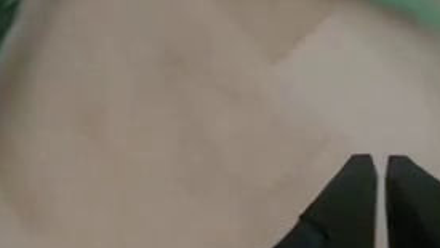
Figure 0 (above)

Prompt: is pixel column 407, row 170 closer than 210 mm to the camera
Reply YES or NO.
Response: YES

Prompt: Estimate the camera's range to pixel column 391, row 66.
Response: 230 mm

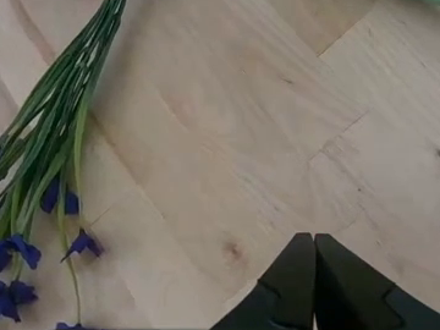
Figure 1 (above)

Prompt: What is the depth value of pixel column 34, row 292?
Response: 289 mm

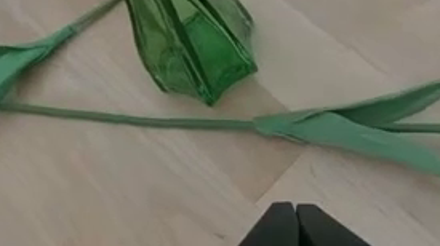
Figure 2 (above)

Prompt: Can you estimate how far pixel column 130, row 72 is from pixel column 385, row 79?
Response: 149 mm

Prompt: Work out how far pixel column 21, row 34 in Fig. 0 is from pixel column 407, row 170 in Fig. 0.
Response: 262 mm

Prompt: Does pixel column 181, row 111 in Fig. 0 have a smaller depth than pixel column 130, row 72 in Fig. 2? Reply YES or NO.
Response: YES

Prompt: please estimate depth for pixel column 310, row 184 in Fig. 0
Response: 235 mm

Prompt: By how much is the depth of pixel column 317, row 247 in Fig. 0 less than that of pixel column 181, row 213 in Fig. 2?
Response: 205 mm

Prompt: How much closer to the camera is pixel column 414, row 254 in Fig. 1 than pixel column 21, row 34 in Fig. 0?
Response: 109 mm

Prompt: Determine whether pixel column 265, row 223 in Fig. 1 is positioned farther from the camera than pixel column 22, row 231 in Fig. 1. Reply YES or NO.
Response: NO

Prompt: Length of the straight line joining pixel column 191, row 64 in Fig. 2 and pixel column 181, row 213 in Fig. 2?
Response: 77 mm

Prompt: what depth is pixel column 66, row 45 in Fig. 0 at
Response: 294 mm

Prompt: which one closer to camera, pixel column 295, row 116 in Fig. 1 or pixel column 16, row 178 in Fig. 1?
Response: pixel column 295, row 116 in Fig. 1

